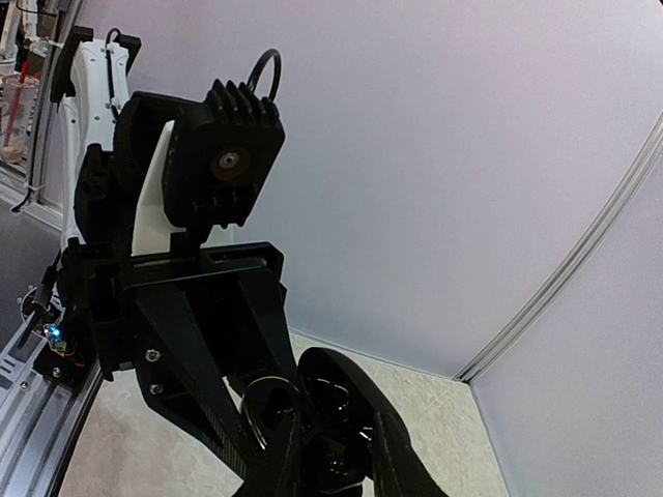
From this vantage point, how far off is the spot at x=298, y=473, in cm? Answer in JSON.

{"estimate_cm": 7.9}

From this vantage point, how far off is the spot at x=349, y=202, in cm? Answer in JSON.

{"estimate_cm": 55.7}

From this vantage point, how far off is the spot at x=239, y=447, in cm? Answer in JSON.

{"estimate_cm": 9.6}

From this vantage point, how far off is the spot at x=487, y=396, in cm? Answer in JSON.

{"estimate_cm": 70.7}

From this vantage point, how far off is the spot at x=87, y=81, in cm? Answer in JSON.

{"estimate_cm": 26.9}

